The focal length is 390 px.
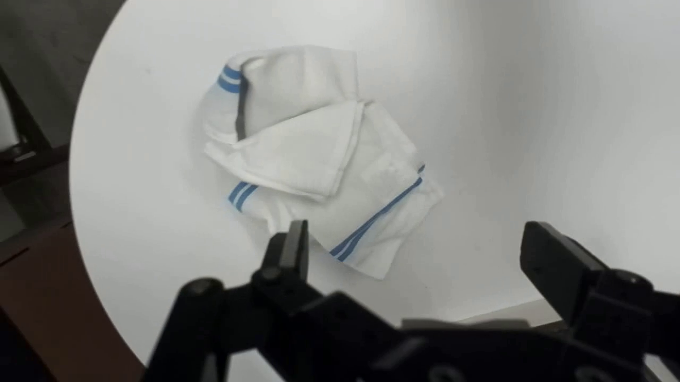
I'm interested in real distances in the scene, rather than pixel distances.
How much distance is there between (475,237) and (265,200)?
289 mm

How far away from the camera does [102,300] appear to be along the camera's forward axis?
2.124 ft

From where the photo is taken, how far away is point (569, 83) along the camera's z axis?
461 mm

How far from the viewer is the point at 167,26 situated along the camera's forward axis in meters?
0.48

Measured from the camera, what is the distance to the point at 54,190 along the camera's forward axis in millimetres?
1501

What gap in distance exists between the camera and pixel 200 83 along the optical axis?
0.50 m

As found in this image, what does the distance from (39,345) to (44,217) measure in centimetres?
78.4

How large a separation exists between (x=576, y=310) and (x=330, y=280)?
473 millimetres

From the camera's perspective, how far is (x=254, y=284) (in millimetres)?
112

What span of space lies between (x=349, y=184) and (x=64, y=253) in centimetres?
104.9

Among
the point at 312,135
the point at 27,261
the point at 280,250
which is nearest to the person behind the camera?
the point at 280,250

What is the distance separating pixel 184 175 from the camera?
1.801 ft

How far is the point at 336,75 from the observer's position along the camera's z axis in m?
0.45

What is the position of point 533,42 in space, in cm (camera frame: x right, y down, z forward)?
(22.2, -17.4, 45.0)

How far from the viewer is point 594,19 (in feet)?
1.44

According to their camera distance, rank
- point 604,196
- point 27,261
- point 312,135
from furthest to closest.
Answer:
point 27,261, point 604,196, point 312,135

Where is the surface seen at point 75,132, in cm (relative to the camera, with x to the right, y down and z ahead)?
(-36.5, -8.3, 53.6)

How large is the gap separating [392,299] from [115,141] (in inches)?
17.85

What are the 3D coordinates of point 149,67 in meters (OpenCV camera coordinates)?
(-0.244, -0.159, 0.496)

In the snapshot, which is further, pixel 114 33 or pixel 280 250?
pixel 114 33

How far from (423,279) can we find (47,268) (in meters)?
1.02

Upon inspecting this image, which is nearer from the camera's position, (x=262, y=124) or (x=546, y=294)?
(x=546, y=294)

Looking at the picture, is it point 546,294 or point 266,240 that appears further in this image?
point 266,240
